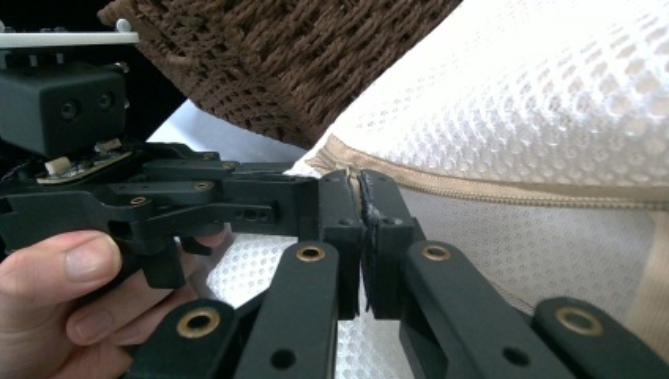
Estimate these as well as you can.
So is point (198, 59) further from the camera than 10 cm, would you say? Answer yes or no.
yes
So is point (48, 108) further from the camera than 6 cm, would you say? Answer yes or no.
yes
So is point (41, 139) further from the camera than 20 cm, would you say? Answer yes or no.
no
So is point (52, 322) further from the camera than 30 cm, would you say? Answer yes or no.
no
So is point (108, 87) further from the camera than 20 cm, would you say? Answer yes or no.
no
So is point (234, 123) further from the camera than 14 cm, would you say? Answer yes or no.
yes
